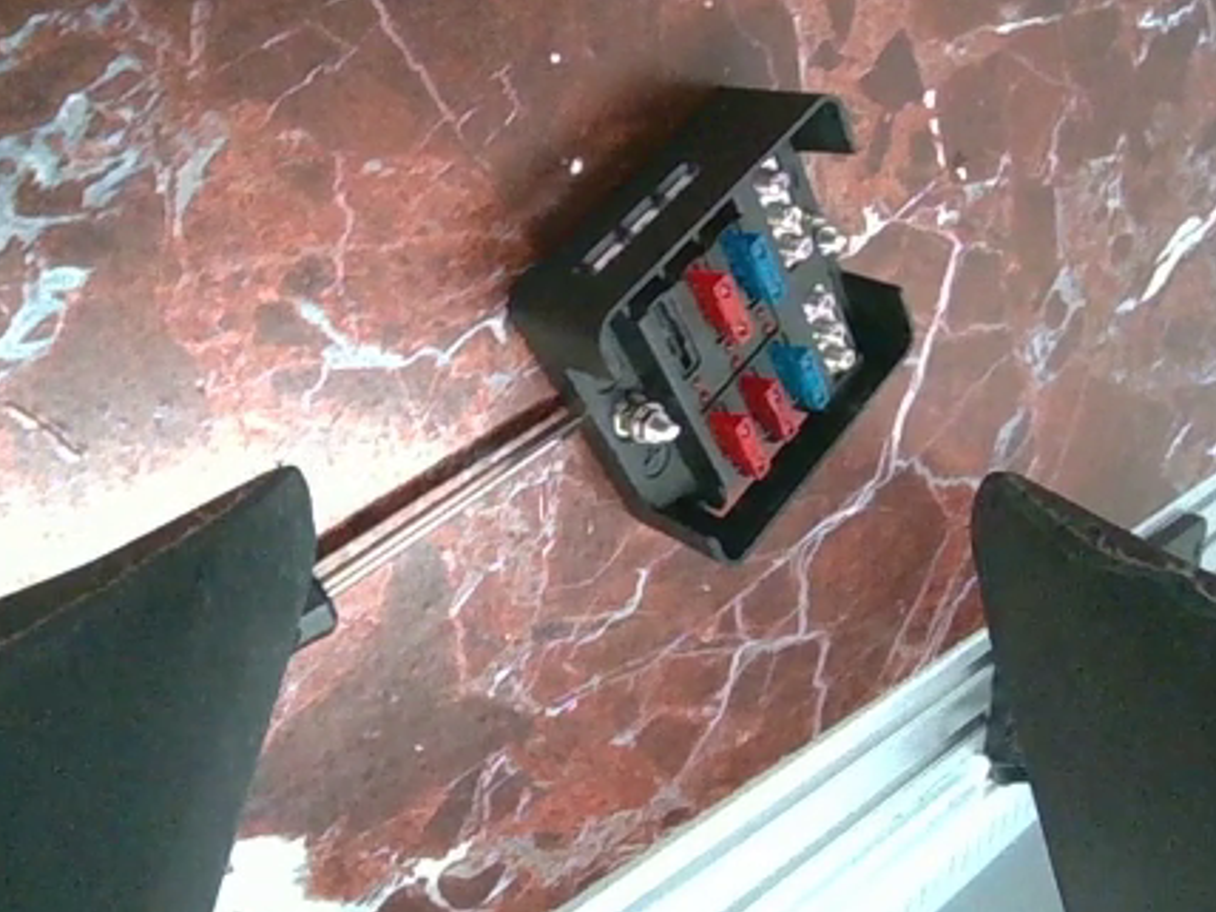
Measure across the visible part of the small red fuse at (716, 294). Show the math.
Actual size ≈ 2.0 cm
Endpoints: (703, 267), (741, 343)
Apparent size = √((741 − 703)² + (343 − 267)²) = 85 px
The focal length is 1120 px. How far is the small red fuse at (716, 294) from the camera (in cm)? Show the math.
Depth = focal length × actual size ÷ apparent size = 1120 × 2.0 ÷ 85 = 26.4 cm
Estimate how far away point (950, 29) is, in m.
0.341
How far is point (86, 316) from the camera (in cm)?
18.8
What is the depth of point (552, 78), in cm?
24.3
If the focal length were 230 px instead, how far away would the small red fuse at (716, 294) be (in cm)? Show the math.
Depth = focal length × actual size ÷ apparent size = 230 × 2.0 ÷ 85 = 5.4 cm
